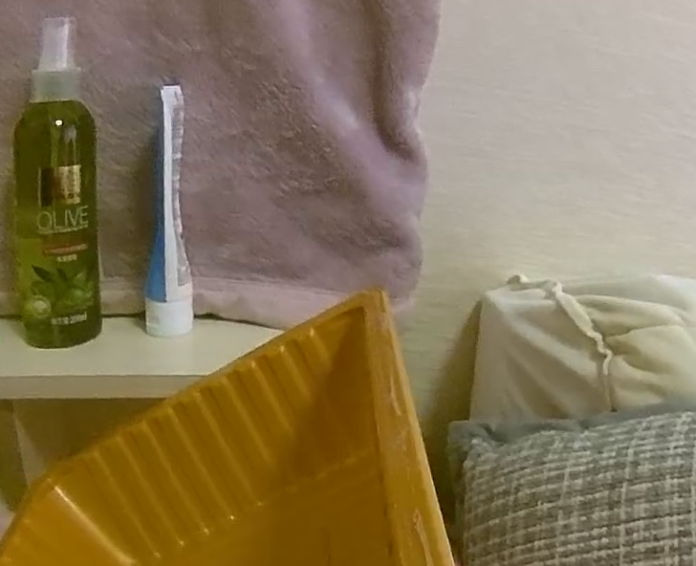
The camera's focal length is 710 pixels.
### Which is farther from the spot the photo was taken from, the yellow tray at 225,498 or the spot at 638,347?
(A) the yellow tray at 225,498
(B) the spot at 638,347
B

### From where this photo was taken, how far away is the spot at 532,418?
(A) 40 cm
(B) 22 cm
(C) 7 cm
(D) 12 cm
A

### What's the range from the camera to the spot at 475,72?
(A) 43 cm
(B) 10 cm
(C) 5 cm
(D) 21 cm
A

